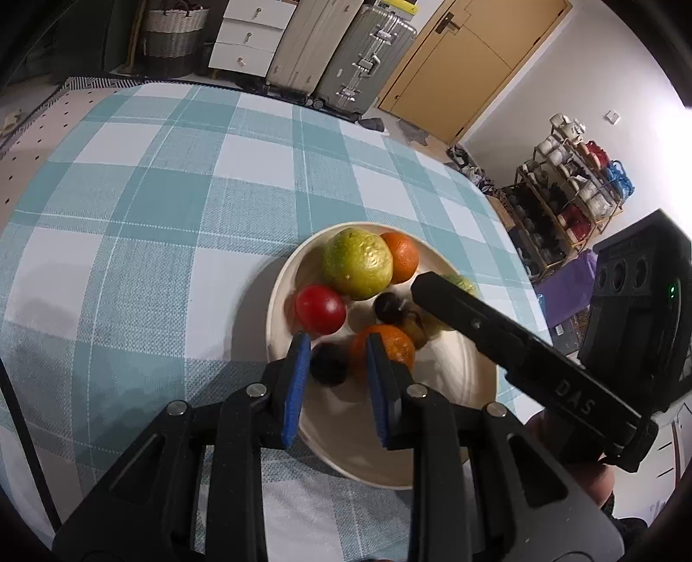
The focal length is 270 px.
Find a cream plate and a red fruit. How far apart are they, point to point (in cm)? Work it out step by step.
Cream plate: pixel (448, 371), depth ~ 19.9 cm
Red fruit: pixel (320, 309), depth ~ 14.9 cm
Offset in the image plane ~ 12.0 cm
Depth offset = 19.9 - 14.9 = 5.0 cm
Distance = sqrt(offset in the image plane**2 + depth offset**2) = sqrt(12.0**2 + 5.0**2) = 13.0 cm
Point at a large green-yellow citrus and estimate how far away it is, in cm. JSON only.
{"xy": [357, 264], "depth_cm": 15.2}
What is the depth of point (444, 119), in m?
2.013
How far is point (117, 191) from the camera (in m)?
0.147
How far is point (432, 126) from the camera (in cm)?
207.0
